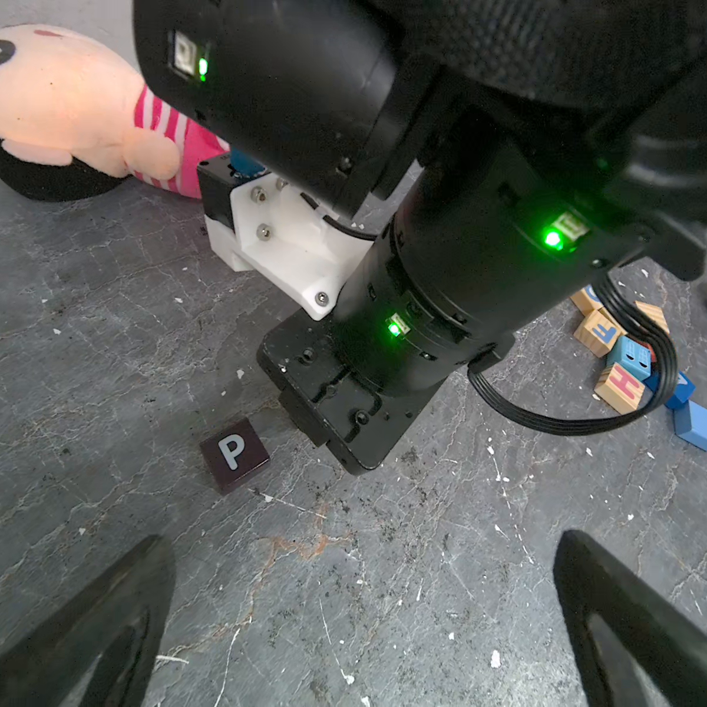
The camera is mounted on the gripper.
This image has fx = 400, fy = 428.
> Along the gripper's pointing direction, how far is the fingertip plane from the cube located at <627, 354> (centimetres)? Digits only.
23.7
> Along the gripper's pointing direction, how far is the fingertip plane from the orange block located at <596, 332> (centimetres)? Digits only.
25.5
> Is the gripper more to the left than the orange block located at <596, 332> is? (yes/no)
yes
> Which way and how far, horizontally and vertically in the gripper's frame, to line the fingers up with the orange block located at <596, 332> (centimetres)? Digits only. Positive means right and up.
(20.6, -6.8)
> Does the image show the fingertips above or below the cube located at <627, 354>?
below
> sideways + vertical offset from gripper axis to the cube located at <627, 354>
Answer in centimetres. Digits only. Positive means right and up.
(22.7, -8.0)
